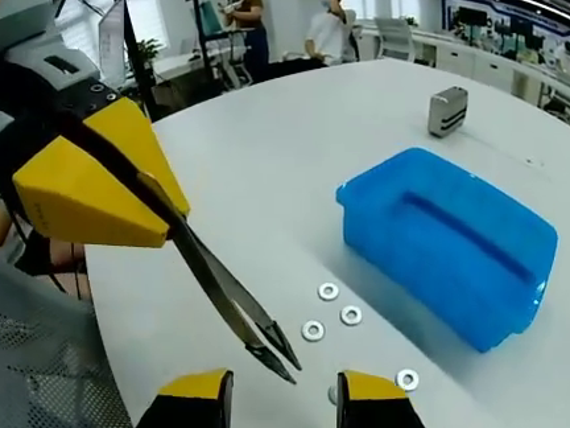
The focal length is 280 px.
Which one is less deep in the scene, the surface at 459,218 or the surface at 221,89?

surface at 459,218

Estimate depth: the surface at 393,66. (Unit: cm) No need to be exact. Number only.

82

depth from camera for the surface at 430,382
(Unit: cm) No need to be exact. Number only.

14

Any idea how far the blue container seen at 450,237 is from the surface at 132,213 (cm)? No need to be exact. Number only.

25

How far away does the blue container seen at 450,237 sit from the point where this was shot (cm)? No need to be exact. Number only.

22

Report the depth value at the surface at 98,285. (Unit: cm) No need to be exact. Number only.

23

